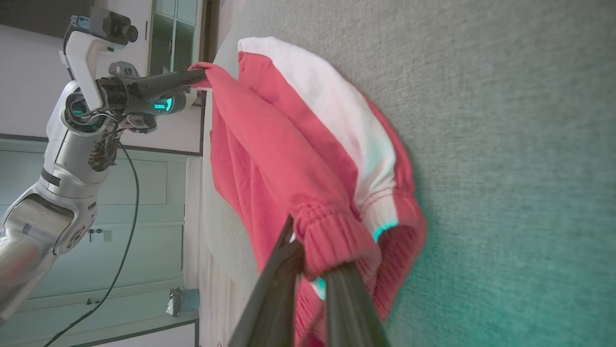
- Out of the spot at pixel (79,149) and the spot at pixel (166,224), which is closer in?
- the spot at pixel (79,149)
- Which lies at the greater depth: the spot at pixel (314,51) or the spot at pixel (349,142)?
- the spot at pixel (314,51)
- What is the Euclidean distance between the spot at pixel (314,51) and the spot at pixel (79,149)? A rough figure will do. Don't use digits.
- thirty centimetres
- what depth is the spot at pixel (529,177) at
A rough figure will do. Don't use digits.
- seven centimetres
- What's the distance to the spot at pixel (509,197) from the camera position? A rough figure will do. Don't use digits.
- eight centimetres
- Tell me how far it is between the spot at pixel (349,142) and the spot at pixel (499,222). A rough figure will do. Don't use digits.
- seven centimetres
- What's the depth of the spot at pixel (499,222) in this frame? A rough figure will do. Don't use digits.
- eight centimetres
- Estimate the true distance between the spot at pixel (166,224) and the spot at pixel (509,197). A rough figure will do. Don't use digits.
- three hundred twenty-nine centimetres
